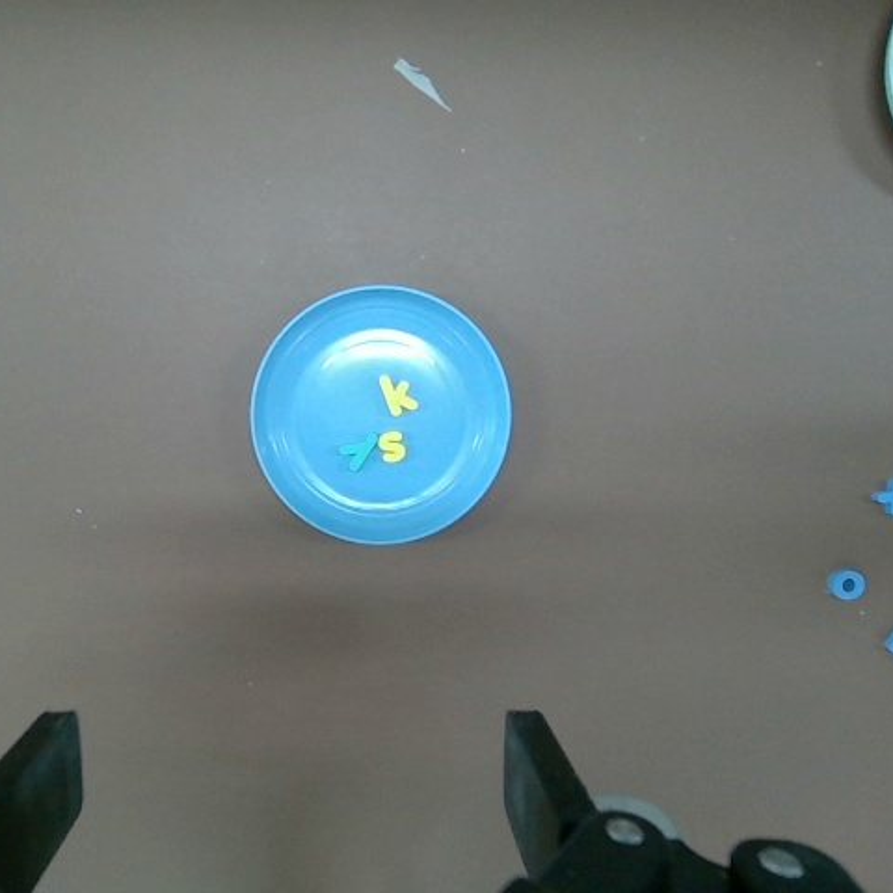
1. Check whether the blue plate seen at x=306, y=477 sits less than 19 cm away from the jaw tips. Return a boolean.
False
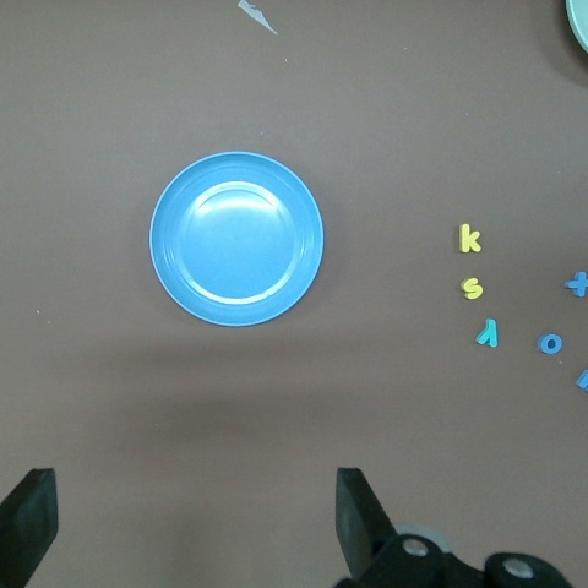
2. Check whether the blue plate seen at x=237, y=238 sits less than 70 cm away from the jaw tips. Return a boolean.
True
